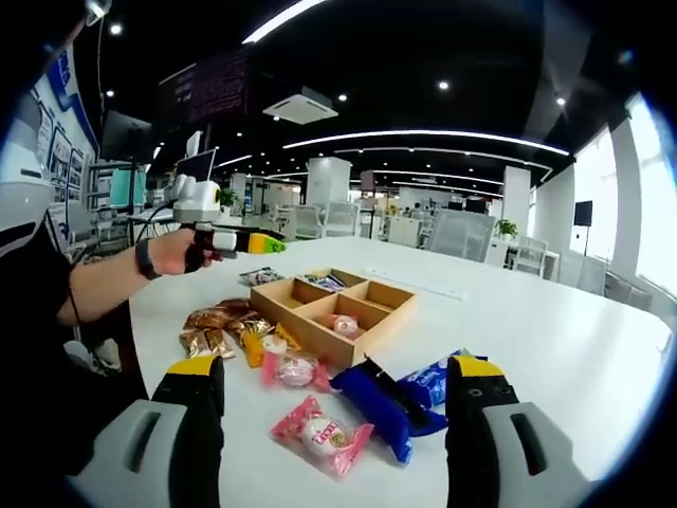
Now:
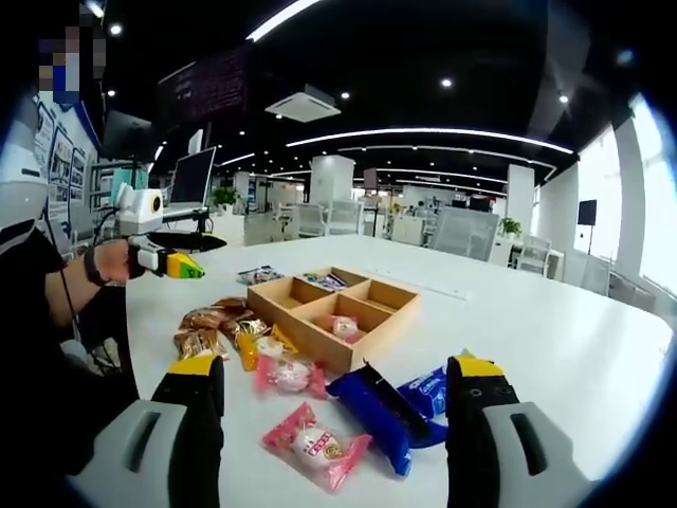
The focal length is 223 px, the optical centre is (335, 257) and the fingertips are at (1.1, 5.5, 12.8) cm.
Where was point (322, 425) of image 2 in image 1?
[327, 416]
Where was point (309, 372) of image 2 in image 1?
[313, 367]
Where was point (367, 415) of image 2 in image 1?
[369, 406]
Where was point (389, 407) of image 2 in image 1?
[390, 399]
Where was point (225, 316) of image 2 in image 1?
[229, 316]
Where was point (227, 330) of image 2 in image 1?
[232, 329]
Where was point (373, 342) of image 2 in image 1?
[373, 338]
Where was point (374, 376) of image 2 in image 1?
[375, 369]
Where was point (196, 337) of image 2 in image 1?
[202, 336]
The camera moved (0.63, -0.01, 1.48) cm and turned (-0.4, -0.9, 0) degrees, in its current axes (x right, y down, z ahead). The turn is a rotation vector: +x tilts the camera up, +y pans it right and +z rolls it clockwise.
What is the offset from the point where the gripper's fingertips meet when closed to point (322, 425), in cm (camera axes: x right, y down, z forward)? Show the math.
In image 1: (327, 416)
Lens distortion: too large to triangulate
Depth ≈ 15.5 cm
Right of the camera ≈ -1.2 cm
Down from the camera ≈ 14.8 cm
From the fingertips = (right, down, depth) − fingertips = (-1.2, 14.8, 15.5) − (1.1, 5.5, 12.8) = (-2.3, 9.3, 2.7) cm
Would the fingertips close on that exact spot? no
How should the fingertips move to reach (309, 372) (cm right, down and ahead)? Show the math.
In image 1: (313, 367)
Lens distortion: small
Corrected for the turn = (313, 367) rotated by (0.4, 0.9, 0) degrees = (317, 365)
Parallax in x = 317 − 309 = 8 px, too small to triangulate
Depth ≈ 21.0 cm
Right of the camera ≈ -2.7 cm
Down from the camera ≈ 11.9 cm
From the fingertips = (right, down, depth) − fingertips = (-2.7, 11.9, 21.0) − (1.1, 5.5, 12.8) = (-3.8, 6.4, 8.2) cm
Would the fingertips close on that exact spot? no
